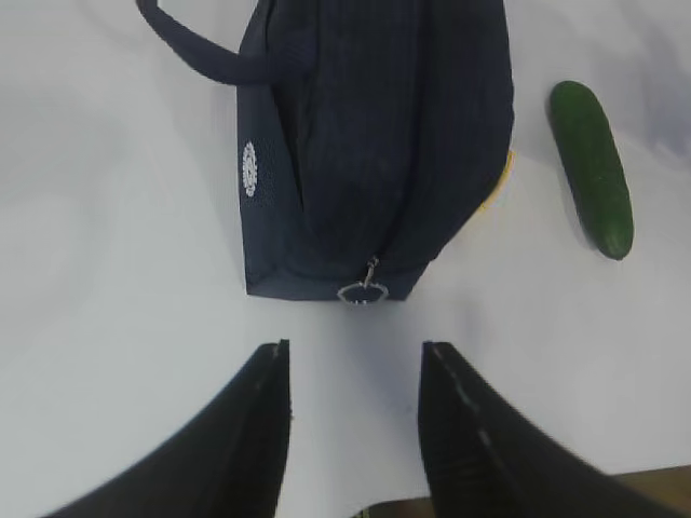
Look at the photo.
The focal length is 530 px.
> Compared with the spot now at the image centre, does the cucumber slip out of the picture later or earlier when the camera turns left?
Earlier.
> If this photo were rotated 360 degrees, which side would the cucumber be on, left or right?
Right.
